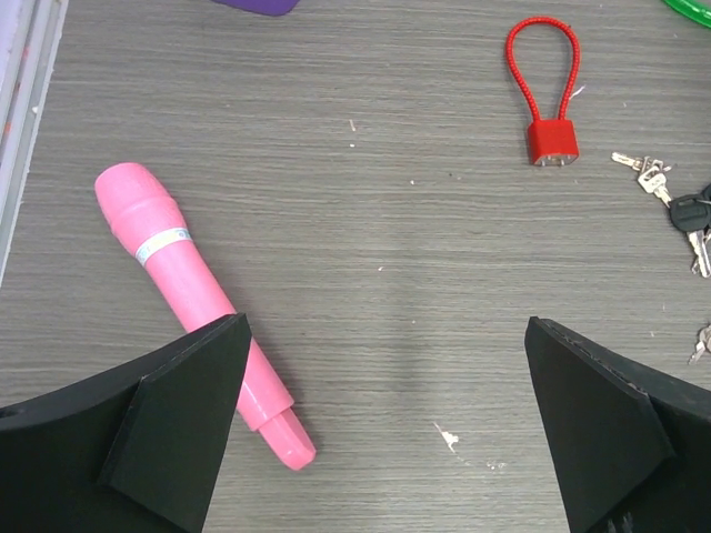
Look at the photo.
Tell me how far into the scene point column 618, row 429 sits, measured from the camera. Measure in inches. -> ~3.4 inches
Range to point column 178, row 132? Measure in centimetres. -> ~38.6 centimetres
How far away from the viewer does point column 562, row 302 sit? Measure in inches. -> ~13.4 inches
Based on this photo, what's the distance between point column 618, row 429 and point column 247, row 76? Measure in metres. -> ~0.387 metres
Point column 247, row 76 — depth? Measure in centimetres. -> ~39.7 centimetres
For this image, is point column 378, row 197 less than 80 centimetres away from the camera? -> yes
